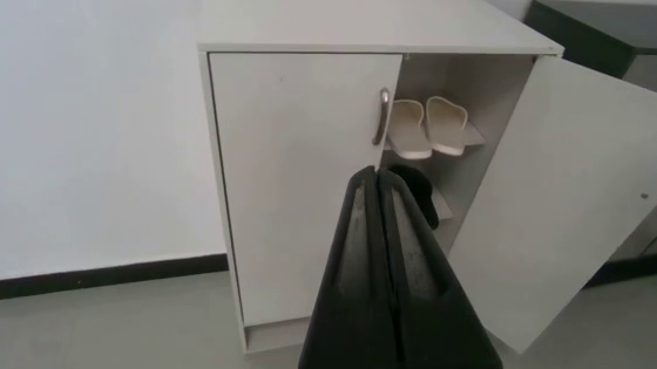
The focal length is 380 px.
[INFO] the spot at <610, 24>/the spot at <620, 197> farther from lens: The spot at <610, 24>.
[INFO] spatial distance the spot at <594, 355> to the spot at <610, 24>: 90.9 centimetres.
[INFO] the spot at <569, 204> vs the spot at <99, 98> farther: The spot at <99, 98>.
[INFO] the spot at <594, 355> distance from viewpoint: 105.3 centimetres.
